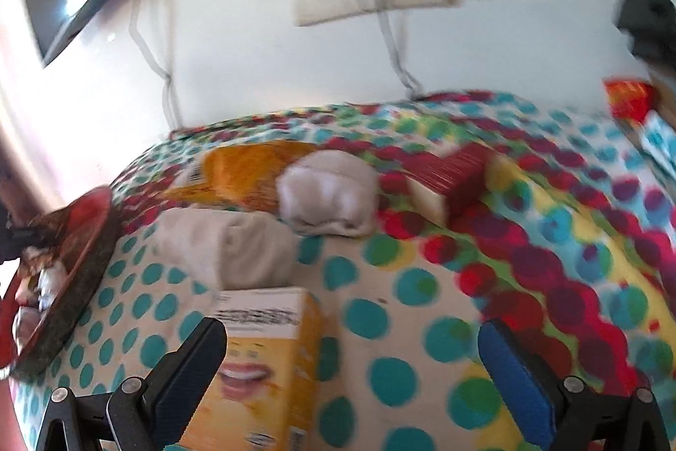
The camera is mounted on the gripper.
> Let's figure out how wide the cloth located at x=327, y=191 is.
Approximately 6.1 cm.
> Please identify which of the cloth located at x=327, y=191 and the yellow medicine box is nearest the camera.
the yellow medicine box
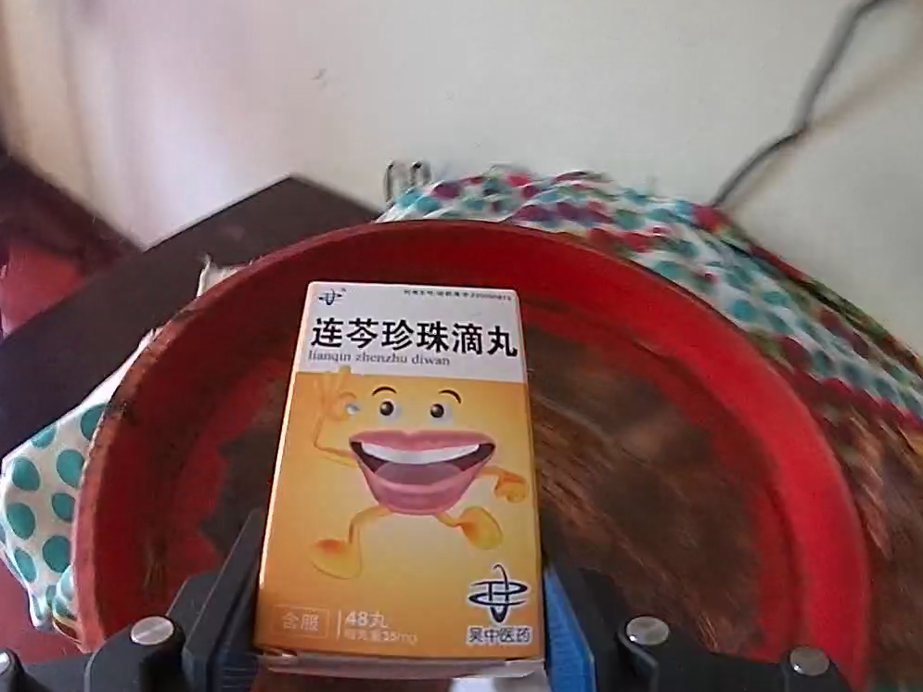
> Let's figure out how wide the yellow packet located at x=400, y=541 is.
Approximately 4.5 cm.
